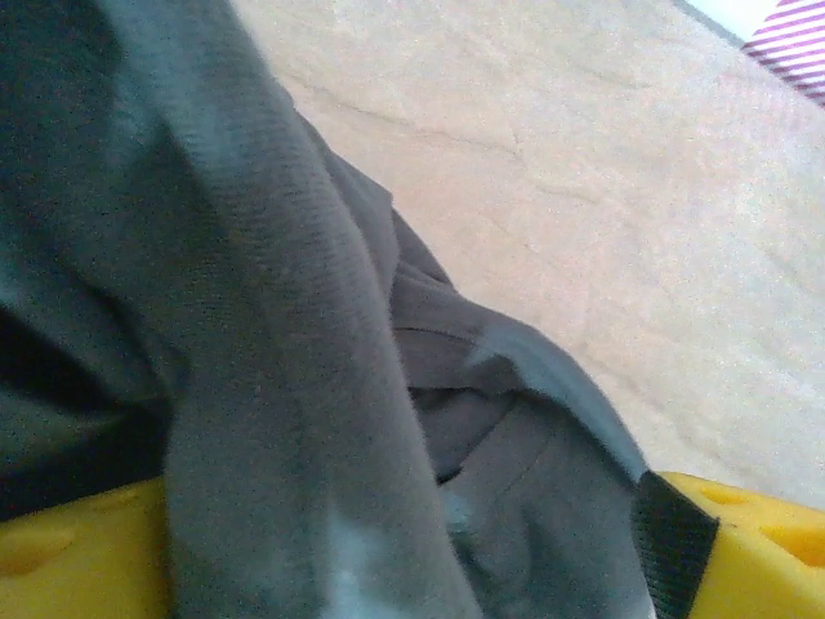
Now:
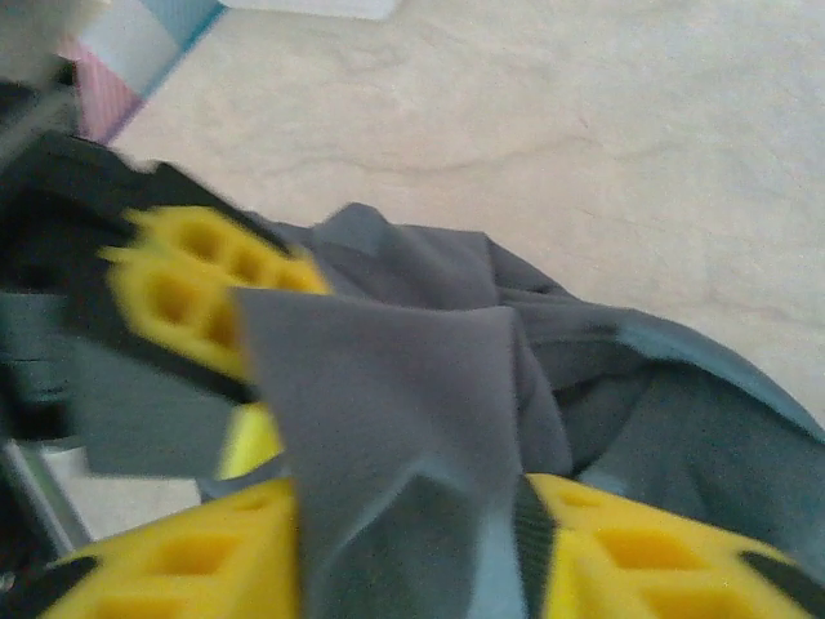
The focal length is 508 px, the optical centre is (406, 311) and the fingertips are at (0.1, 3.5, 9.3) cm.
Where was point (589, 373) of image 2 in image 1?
[460, 381]
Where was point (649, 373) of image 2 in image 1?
[509, 400]
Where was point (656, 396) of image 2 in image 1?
[511, 427]
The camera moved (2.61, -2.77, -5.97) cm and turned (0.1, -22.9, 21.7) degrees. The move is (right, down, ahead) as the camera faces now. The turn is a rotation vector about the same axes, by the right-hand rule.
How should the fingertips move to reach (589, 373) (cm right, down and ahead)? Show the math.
Same point in image 1: (460, 381)
Lens distortion: small
With the camera's turn undone = (460, 381) rotated by (-0.1, 22.9, -21.7) degrees = (709, 321)
Shift in x = 709 - 589 = 120 px
Pixels from centre = 709 - 406 = 303 px
Depth = (focal length * move right - pixels from centre * move ahead) / shift = (508 * 2.61 - 303 * (-5.97)) / 120 = (1325.88 - (-1808.91)) / 120 = 3134.79 / 120 = 26.1 cm
Right of the camera = (x - centre x) * depth / focal length = (589 - 406) * 26.1 / 508 = 9.4 cm
Down from the camera = (y - centre y) * depth / focal length = (373 - 311) * 26.1 / 508 = 3.2 cm
From the fingertips = (right, down, depth) - fingertips = (9.4, 3.2, 26.1) - (0.1, 3.5, 9.3) = (9.3, -0.3, 16.8) cm
Between the fingers? no
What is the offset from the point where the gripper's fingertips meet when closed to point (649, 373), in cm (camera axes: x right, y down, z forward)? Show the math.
Same point in image 1: (509, 400)
Lens distortion: small
With the camera's turn undone = (509, 400) rotated by (-0.1, 22.9, -21.7) degrees = (782, 322)
Shift in x = 782 - 649 = 133 px
Pixels from centre = 782 - 406 = 376 px
Depth = (focal length * move right - pixels from centre * move ahead) / shift = (508 * 2.61 - 376 * (-5.97)) / 133 = (1325.88 - (-2244.72)) / 133 = 3570.6 / 133 = 26.8 cm
Right of the camera = (x - centre x) * depth / focal length = (649 - 406) * 26.8 / 508 = 12.8 cm
Down from the camera = (y - centre y) * depth / focal length = (373 - 311) * 26.8 / 508 = 3.3 cm
From the fingertips = (right, down, depth) - fingertips = (12.8, 3.3, 26.8) - (0.1, 3.5, 9.3) = (12.7, -0.2, 17.5) cm
Between the fingers? no
